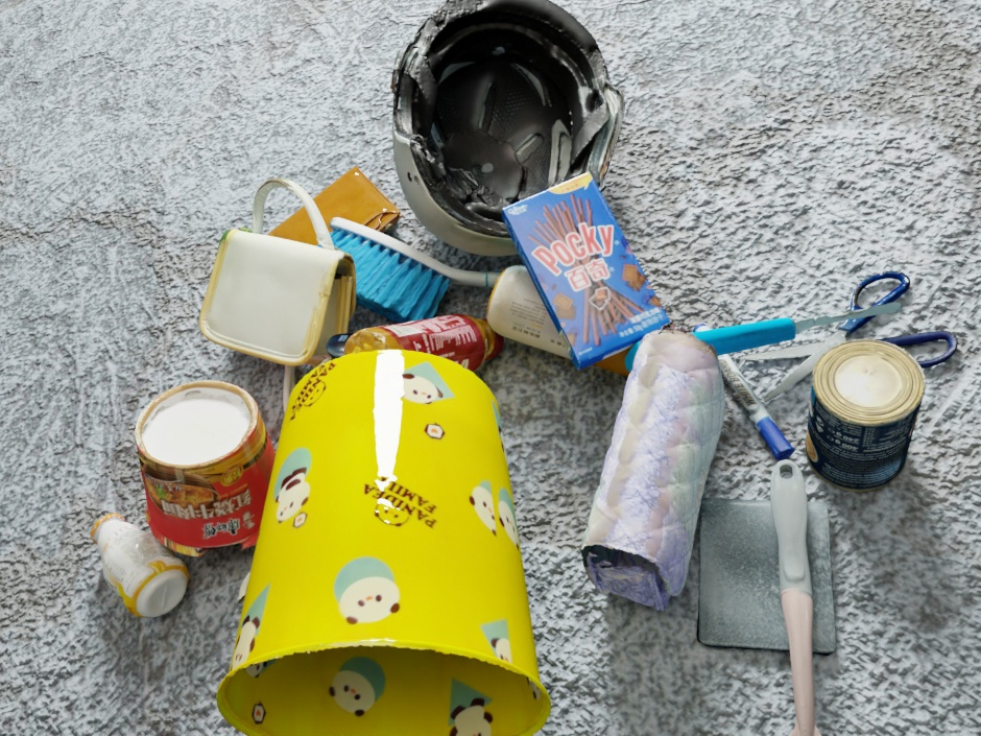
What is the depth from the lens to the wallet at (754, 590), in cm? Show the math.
Opposite edges: (766, 500), (766, 649)
Physical size across the view: about 11.4 cm
Size in the image = 649 - 500 = 149 px
Focal length: about 960 px
Depth = focal length * physical size / size in the image = 960 * 11.4 / 149 = 73.4 cm
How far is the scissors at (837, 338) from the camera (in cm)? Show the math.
Opposite edges: (761, 396), (955, 352)
Physical size across the view: about 17.1 cm
Size in the image = sqrt((955 - 761)^2 + (396 - 352)^2) = 199 px
Depth = focal length * physical size / size in the image = 960 * 17.1 / 199 = 82.5 cm
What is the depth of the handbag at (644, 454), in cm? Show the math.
Opposite edges: (690, 333), (624, 597)
Physical size across the view: about 21.1 cm
Size in the image = sqrt((690 - 624)^2 + (597 - 333)^2) = 272 px
Depth = focal length * physical size / size in the image = 960 * 21.1 / 272 = 74.5 cm
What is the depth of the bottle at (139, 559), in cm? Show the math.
Opposite edges: (92, 526), (180, 602)
Physical size across the view: about 10.7 cm
Size in the image = sqrt((180 - 92)^2 + (602 - 526)^2) = 116 px
Depth = focal length * physical size / size in the image = 960 * 10.7 / 116 = 88.6 cm
